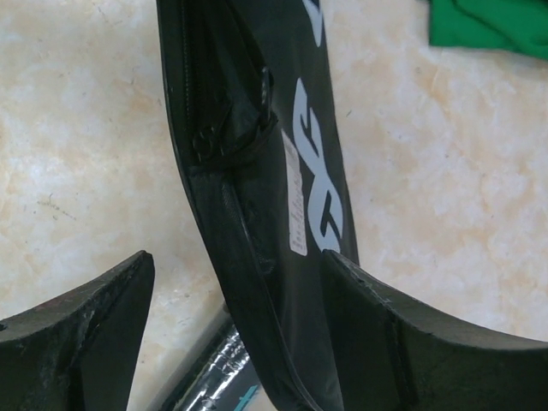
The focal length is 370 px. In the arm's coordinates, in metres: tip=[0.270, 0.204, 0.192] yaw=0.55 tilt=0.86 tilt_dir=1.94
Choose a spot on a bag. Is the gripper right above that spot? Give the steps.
Bag: pixel (247, 86)
Spot straight below the gripper: (236, 259)
Error right in the picture ≈ 0.000 m
Error up in the picture ≈ 0.063 m
Picture right, in the arm's axes = (cos(yaw), sin(yaw)) = (cos(0.55), sin(0.55)) = (0.853, 0.523)
Picture up, in the arm's axes = (-sin(yaw), cos(yaw)) = (-0.523, 0.853)
Move = error right × picture right + error up × picture up = 0.000 × (0.853, 0.523) + 0.063 × (-0.523, 0.853) = (-0.033, 0.054) m
New position = tip + move = (0.270, 0.204) + (-0.033, 0.054) = (0.237, 0.258) m
Length of the move = √((-0.033)² + 0.054²) = 0.063 m
Lined up (within 0.02 m)? 0.063 ≥ 0.02, so no
